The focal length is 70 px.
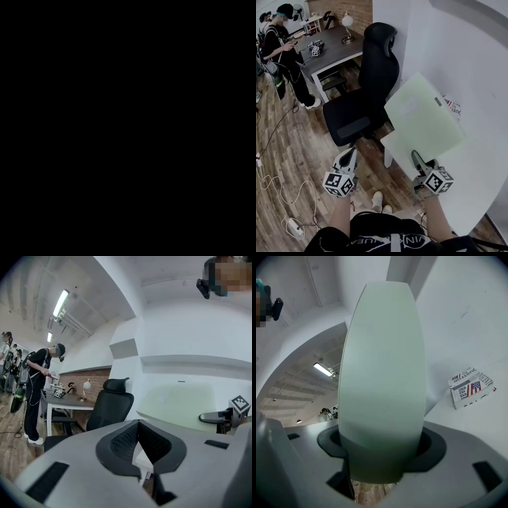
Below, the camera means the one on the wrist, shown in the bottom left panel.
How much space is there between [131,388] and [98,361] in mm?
1018

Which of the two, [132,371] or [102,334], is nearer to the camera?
[132,371]

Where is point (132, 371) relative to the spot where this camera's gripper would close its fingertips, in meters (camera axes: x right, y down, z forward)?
(0.044, -0.175, 0.728)

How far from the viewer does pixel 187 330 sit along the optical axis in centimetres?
59.6

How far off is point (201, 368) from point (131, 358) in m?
0.828

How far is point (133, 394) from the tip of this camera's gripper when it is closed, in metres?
0.686

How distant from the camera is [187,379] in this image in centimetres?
62.5

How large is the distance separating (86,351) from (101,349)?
82.8cm

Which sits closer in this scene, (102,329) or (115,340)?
(115,340)

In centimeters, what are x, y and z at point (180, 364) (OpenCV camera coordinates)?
(61.8, -20.6, 70.1)

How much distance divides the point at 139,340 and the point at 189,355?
0.594 meters

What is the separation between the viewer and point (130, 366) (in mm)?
868

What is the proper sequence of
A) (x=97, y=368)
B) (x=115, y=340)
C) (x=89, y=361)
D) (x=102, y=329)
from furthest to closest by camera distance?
(x=102, y=329) → (x=89, y=361) → (x=97, y=368) → (x=115, y=340)

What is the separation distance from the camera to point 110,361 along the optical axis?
1.231 meters

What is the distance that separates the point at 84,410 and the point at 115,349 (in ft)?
4.524

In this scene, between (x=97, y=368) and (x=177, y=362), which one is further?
(x=97, y=368)

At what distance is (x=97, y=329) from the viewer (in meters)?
2.229

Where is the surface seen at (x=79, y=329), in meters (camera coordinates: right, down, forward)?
(-1.705, -1.830, 2.157)

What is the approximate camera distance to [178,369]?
70.3 cm

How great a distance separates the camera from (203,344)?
0.470m

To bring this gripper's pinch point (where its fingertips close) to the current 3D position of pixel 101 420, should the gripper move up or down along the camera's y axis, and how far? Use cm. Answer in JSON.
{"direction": "down", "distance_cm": 30.6}

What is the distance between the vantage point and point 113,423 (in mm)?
559

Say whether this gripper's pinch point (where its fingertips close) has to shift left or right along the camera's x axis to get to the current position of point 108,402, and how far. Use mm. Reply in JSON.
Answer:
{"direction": "left", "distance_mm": 197}

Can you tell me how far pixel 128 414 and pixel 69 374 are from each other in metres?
3.188

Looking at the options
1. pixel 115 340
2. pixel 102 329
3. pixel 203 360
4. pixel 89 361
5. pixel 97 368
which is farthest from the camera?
pixel 102 329

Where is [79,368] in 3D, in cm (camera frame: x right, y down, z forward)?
(-129.4, -37.0, 192.5)

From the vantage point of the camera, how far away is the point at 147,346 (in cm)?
84.4
